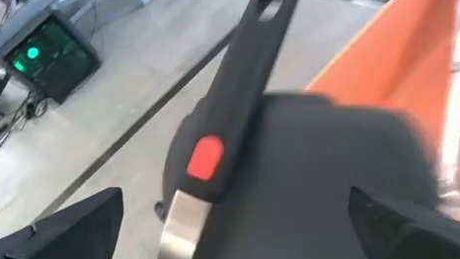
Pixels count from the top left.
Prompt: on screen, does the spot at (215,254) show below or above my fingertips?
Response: below

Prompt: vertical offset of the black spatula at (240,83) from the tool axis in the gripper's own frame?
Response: up by 0.031 meters

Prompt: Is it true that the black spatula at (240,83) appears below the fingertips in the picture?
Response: no

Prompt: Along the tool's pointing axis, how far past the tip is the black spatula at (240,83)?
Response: 0.054 meters

